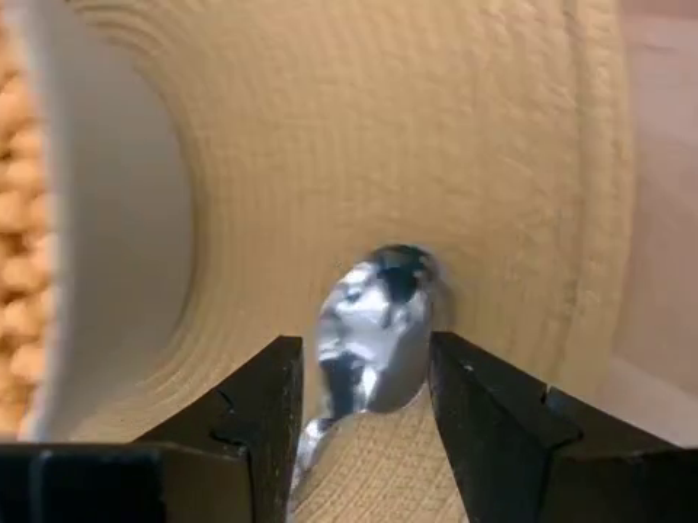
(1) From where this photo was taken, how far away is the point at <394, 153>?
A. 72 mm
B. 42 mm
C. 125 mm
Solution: C
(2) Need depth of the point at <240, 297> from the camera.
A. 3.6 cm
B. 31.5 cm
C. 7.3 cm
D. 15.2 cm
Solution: D
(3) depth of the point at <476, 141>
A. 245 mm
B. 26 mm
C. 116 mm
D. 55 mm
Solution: C
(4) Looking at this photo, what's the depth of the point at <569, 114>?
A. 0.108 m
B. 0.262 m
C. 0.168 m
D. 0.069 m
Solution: A
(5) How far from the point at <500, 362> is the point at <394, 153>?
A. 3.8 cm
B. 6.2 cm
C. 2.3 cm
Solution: B
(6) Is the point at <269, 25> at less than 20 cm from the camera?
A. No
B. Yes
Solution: B
